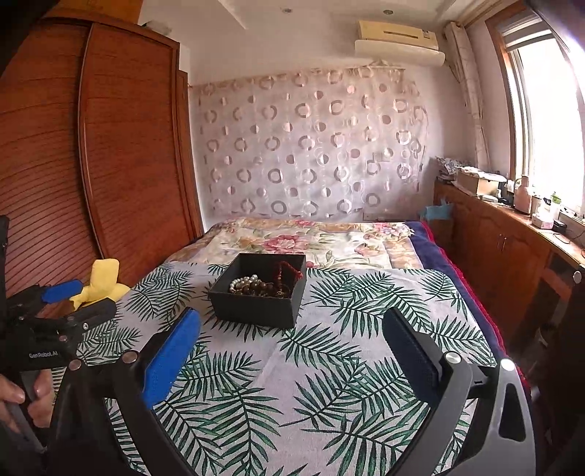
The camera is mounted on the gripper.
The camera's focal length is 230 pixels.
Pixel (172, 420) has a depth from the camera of 0.6 ft.
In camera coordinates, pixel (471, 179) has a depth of 4.0 ft.
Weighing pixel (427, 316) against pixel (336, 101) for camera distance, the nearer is pixel (427, 316).
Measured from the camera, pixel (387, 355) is 0.8 ft away.
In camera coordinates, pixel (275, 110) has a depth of 6.1 ft.
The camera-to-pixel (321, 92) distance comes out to 5.6 ft.
